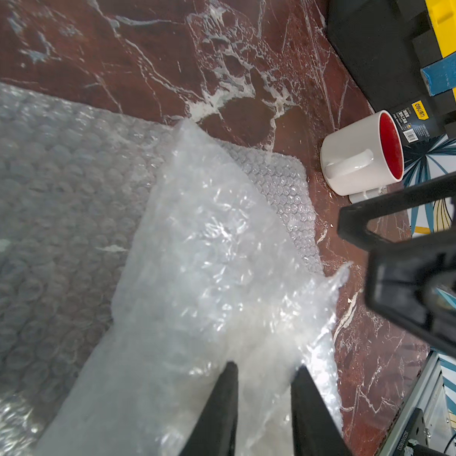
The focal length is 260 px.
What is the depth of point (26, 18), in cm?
13.8
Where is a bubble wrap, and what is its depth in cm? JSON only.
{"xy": [27, 176], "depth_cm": 12.9}
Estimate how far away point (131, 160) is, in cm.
16.7
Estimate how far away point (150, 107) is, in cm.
18.2
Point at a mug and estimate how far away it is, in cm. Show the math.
Position in the image: (361, 152)
Edge pixels: (351, 124), (372, 188)
Span in pixels = √((372 - 351)² + (188 - 124)²) = 67 px
Physical span ≈ 8.0 cm
Distance = focal length · physical span / span in pixels = 260 · 8.0 / 67 = 31.0 cm
